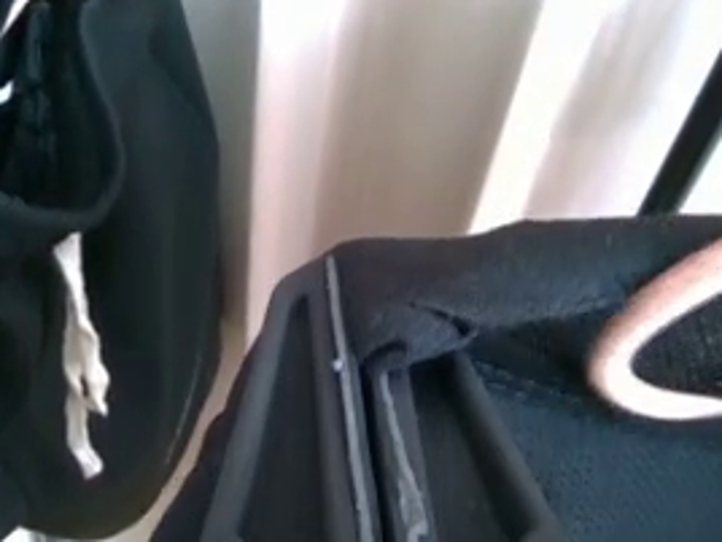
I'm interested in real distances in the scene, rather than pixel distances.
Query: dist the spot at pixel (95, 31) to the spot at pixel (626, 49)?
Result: My estimate is 41.5 centimetres.
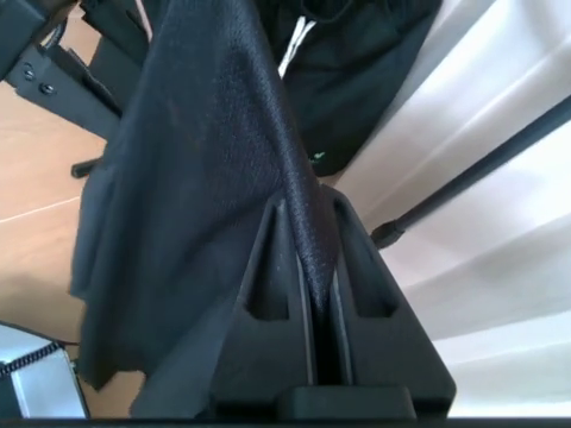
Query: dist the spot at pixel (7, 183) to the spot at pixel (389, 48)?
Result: My estimate is 109.2 centimetres.
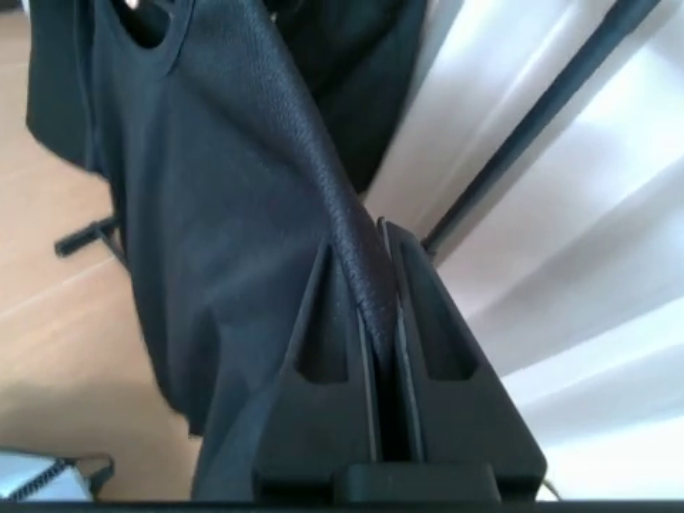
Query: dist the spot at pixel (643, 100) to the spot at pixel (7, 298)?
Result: My estimate is 129.7 centimetres.
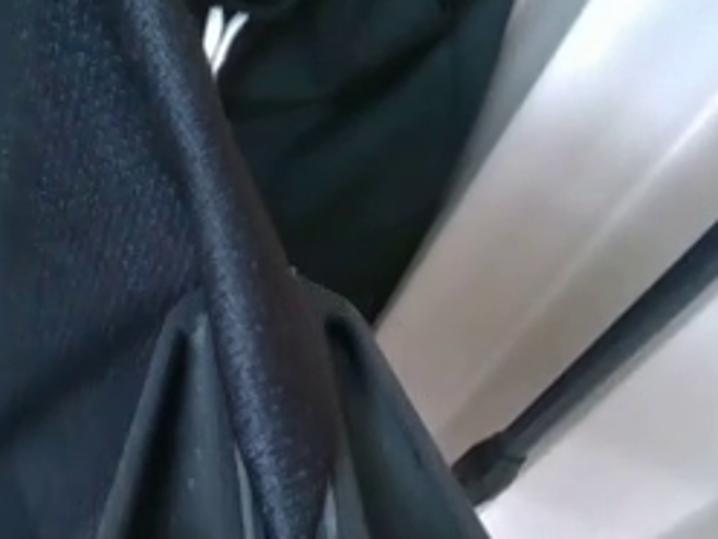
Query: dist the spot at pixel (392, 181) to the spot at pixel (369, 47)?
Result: My estimate is 12.6 centimetres.
